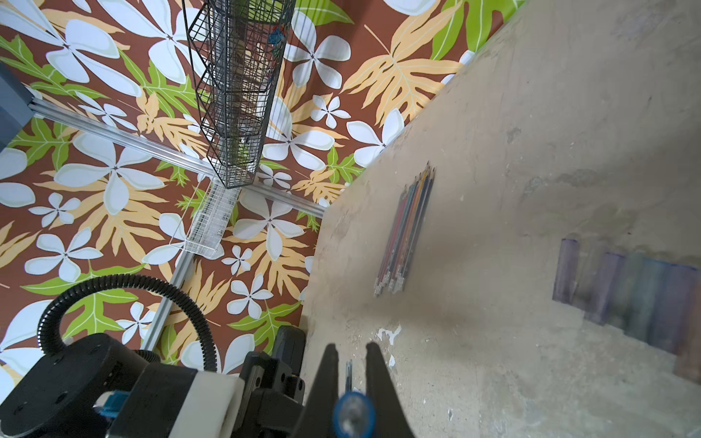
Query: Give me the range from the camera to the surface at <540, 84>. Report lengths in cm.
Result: Roughly 26.5 centimeters.
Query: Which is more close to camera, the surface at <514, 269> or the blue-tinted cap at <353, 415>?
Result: The blue-tinted cap at <353, 415> is nearer the lens.
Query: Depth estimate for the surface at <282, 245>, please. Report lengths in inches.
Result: That's 37.9 inches.
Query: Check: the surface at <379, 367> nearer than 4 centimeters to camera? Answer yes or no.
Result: No
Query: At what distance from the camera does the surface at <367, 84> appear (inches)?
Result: 20.1 inches.
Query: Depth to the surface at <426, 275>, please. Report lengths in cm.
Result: The surface at <426, 275> sits about 34.0 centimeters away.
